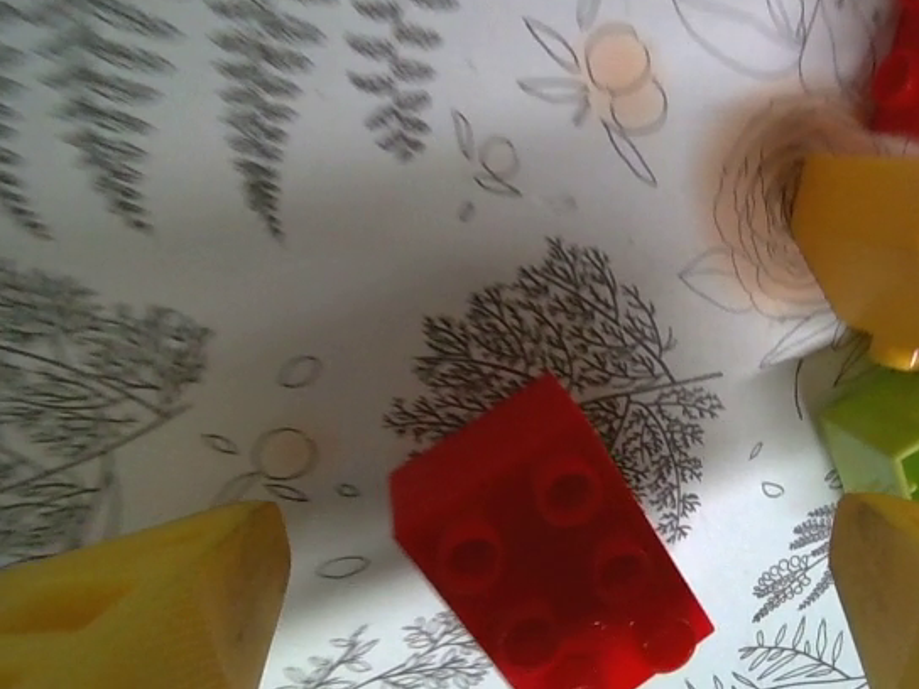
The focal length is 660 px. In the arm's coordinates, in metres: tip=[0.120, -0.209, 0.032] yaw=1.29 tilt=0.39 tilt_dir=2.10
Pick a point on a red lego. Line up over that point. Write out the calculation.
Red lego: at (519, 517)
Spot straight below the gripper: (559, 527)
Offset right in the picture ~ -0.005 m
Offset up in the picture ~ 0.002 m
Picture right, in the arm's axes = (cos(yaw), sin(yaw)) = (cos(1.29), sin(1.29)) = (0.277, 0.961)
Picture up, in the arm's axes = (-sin(yaw), cos(yaw)) = (-0.961, 0.277)
Move = offset right * picture right + offset up * picture up = -0.005 * (0.277, 0.961) + 0.002 * (-0.961, 0.277) = (-0.003, -0.004) m
New position = tip + move = (0.120, -0.209) + (-0.003, -0.004) = (0.117, -0.213) m
Length of the move = sqrt((-0.003)**2 + (-0.004)**2) = 0.005 m
Already lined up (within 0.02 m)? 0.005 < 0.02, so yes
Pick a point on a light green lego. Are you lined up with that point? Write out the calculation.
Light green lego: at (902, 438)
Spot straight below the gripper: (559, 527)
Offset right in the picture ~ 0.060 m
Offset up in the picture ~ 0.005 m
Picture right, in the arm's axes = (cos(yaw), sin(yaw)) = (cos(1.29), sin(1.29)) = (0.277, 0.961)
Picture up, in the arm's axes = (-sin(yaw), cos(yaw)) = (-0.961, 0.277)
Move = offset right * picture right + offset up * picture up = 0.060 * (0.277, 0.961) + 0.005 * (-0.961, 0.277) = (0.012, 0.059) m
New position = tip + move = (0.120, -0.209) + (0.012, 0.059) = (0.132, -0.150) m
Length of the move = sqrt(0.012**2 + 0.059**2) = 0.060 m
Lined up (within 0.02 m)? 0.060 >= 0.02, so no
